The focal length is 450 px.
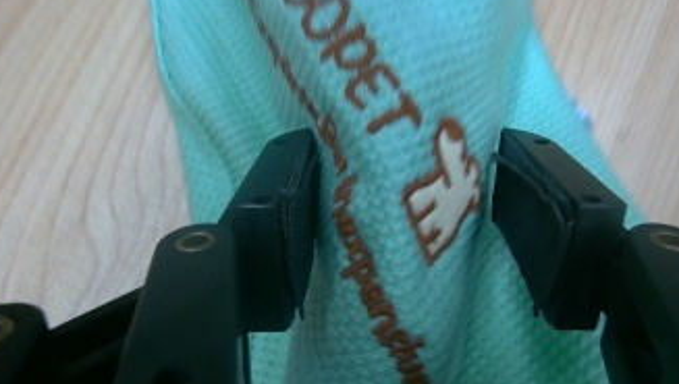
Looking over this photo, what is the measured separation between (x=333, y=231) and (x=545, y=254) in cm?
3.8

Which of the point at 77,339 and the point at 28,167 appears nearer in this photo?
the point at 77,339

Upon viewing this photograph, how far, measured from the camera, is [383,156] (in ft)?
0.263

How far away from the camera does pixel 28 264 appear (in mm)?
123

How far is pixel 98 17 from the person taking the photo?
13.4 centimetres

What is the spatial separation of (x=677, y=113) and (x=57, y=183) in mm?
174

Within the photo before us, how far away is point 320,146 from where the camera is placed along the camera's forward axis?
91mm

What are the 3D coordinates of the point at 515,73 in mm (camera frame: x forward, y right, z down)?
(110, 45, -30)

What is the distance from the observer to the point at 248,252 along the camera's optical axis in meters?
0.075

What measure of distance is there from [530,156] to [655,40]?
78 mm

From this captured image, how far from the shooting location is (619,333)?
0.068 m

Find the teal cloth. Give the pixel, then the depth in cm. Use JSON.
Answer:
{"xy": [393, 79], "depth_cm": 8.0}

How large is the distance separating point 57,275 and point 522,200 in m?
0.116

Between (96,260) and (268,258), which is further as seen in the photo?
(96,260)

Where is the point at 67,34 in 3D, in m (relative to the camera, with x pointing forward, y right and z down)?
(0.134, -0.079, -0.046)

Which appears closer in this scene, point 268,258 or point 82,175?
point 268,258

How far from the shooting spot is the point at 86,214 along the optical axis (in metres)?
0.125

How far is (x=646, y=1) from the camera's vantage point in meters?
0.126
